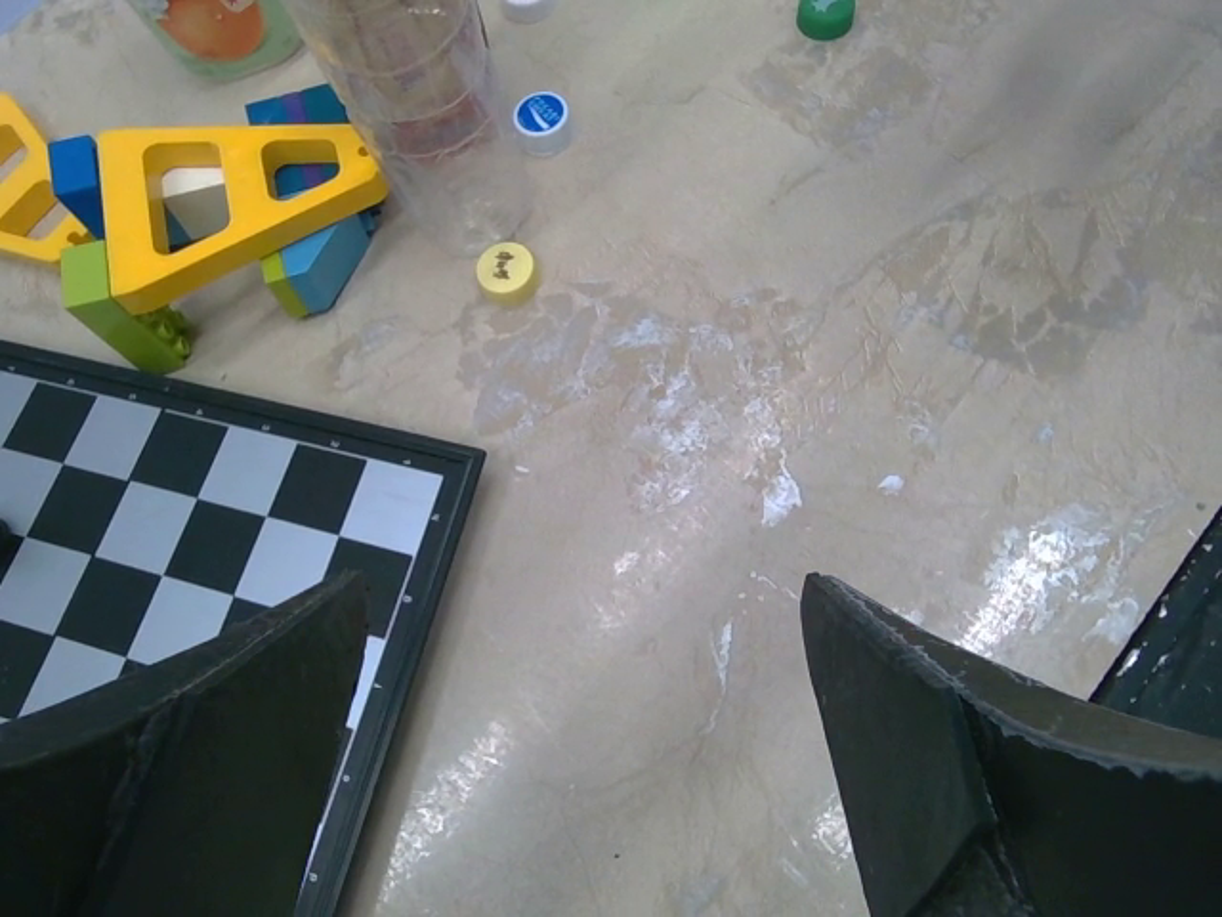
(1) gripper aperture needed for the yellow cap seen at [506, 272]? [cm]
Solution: 2.8
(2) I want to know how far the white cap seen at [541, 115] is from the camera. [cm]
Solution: 38.3
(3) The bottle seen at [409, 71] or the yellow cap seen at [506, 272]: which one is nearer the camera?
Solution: bottle
